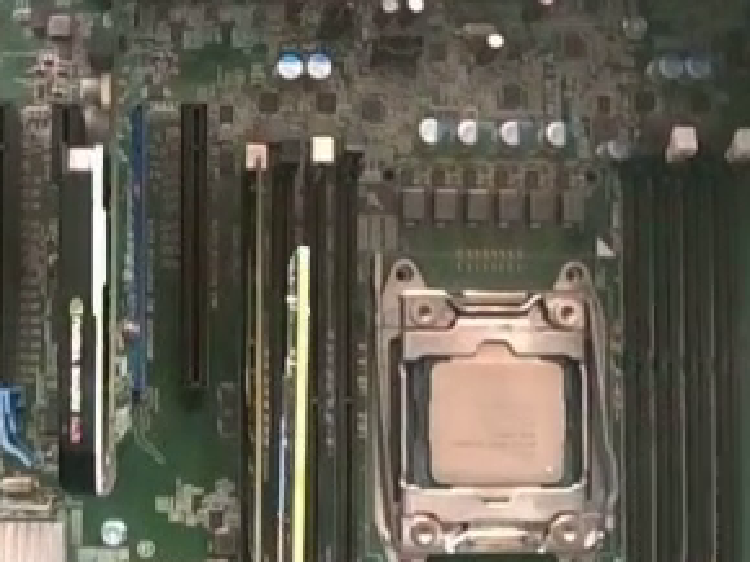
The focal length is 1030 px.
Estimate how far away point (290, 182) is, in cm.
32.5
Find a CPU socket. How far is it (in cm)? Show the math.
Pixel: (495, 449)
Endpoints: (493, 291), (493, 555)
Size in pixels = 555 - 291 = 264 px
True size ≈ 8.4 cm
Depth = focal length × true size / size in pixels = 1030 × 8.4 / 264 = 32.8 cm
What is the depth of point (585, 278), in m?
0.332
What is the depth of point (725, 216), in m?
0.334
